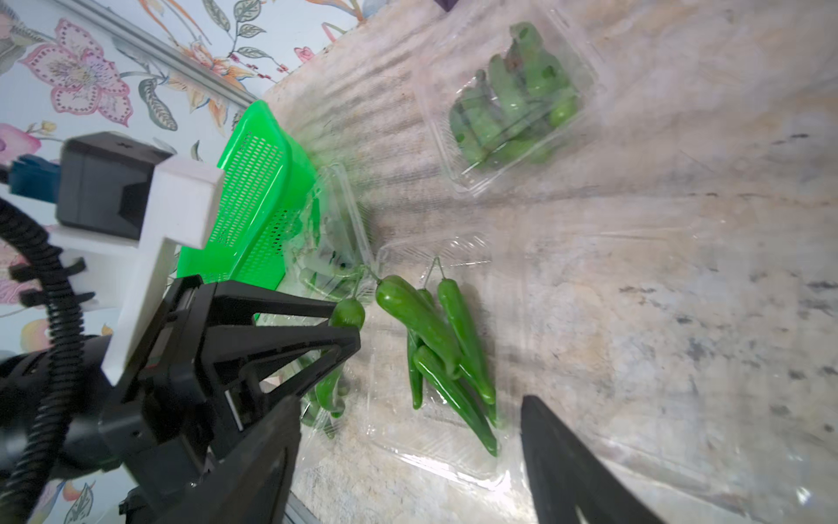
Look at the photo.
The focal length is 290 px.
How far must the end effector move forward until its tips are level with the small green pepper at <429, 364>, in inches? Round it.
5
How deep is the container at <525, 115> relative to the fingertips, in the gripper's pointing direction, in inches? Round it.
8
What lateral offset do the fingertips have to make up to be aligned with the container at <525, 115>, in inches? Round it. Count right as positive.
4
Does pointing the jaws straight at the container at <525, 115> require an upward or a downward shift in the gripper camera image?
up
